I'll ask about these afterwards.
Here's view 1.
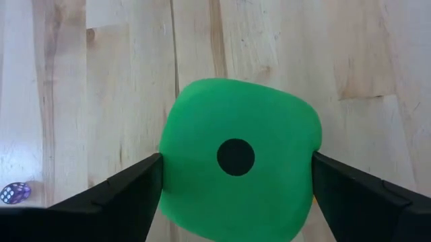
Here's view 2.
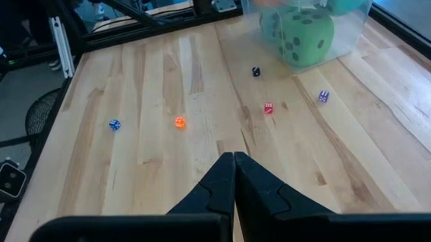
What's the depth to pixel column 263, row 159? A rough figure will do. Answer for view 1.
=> Somewhere near 10cm.
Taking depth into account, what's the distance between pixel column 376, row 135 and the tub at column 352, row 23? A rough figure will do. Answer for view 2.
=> It's about 21cm.
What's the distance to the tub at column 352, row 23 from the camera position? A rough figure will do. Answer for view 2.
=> Around 43cm.
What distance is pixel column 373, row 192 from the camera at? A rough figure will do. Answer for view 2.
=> Around 30cm.
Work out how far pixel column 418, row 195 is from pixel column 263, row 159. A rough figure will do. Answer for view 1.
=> Estimated: 5cm.
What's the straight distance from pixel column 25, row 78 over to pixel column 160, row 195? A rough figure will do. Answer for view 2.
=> About 285cm apart.
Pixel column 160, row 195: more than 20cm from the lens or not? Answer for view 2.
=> Yes
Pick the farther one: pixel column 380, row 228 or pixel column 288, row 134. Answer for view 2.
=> pixel column 288, row 134
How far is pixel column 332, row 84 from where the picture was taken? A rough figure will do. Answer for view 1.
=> 17cm or so.
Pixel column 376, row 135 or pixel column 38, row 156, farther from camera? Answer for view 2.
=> My answer is pixel column 38, row 156.
